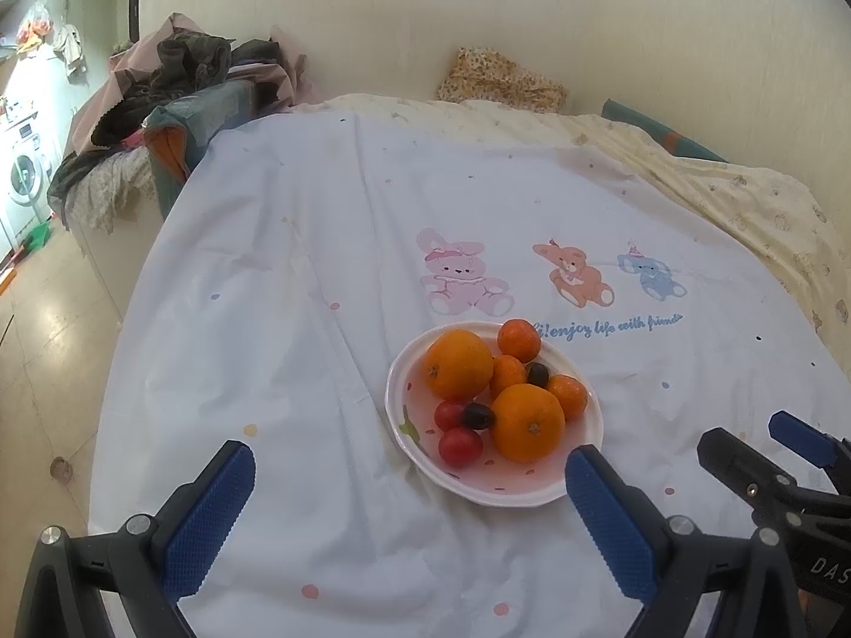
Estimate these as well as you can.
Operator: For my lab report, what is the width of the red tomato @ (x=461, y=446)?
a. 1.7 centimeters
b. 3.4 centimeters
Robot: b
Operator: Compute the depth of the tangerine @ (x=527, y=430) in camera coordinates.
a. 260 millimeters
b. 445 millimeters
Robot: a
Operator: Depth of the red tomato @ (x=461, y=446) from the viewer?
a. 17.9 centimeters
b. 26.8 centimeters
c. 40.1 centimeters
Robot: b
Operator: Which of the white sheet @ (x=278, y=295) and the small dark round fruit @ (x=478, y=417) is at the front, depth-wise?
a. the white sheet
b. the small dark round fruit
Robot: b
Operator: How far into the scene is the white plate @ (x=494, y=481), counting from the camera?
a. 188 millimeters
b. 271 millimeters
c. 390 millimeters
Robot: b
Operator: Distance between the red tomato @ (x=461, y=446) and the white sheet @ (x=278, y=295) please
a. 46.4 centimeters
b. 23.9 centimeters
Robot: b
